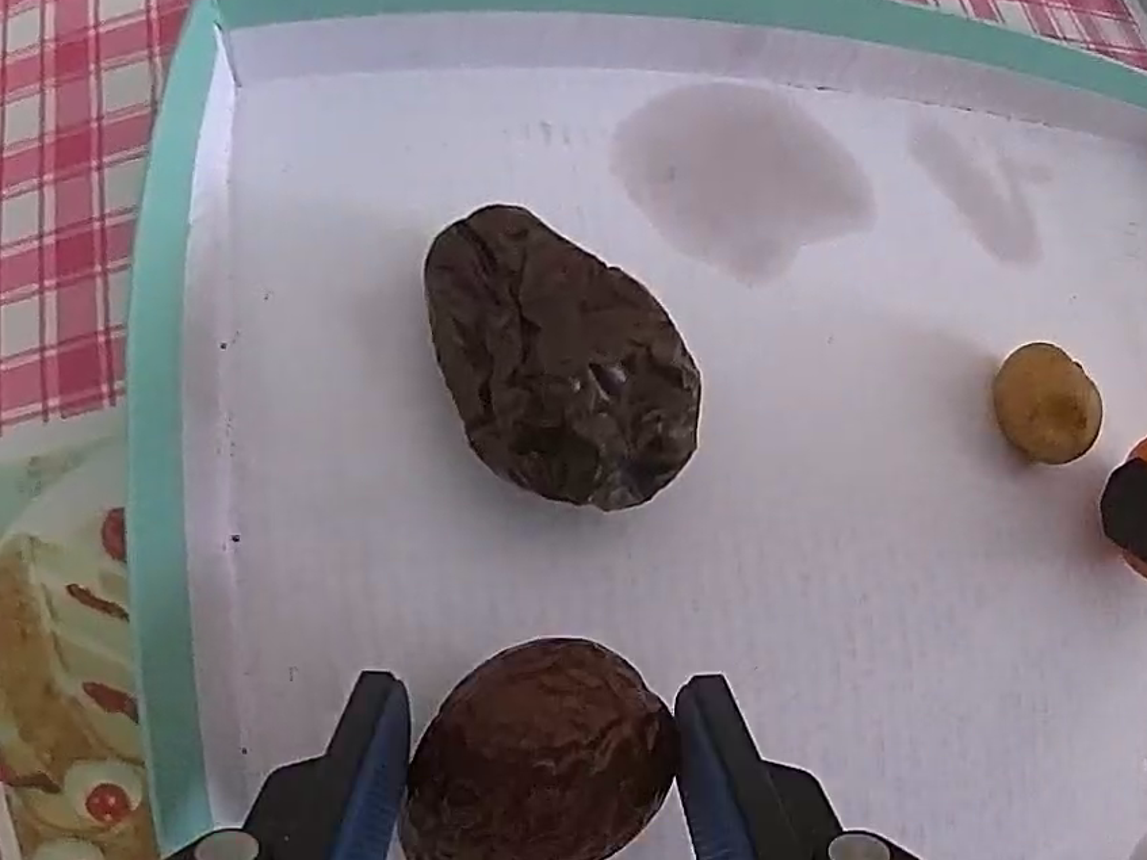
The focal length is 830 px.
The side of the image the tray located at <859, 197> must move toward to reach the larger dark wrinkled fruit located at <566, 369> is the left.
In image terms, the vertical direction the larger dark wrinkled fruit located at <566, 369> must move to reach the tray located at <859, 197> is up.
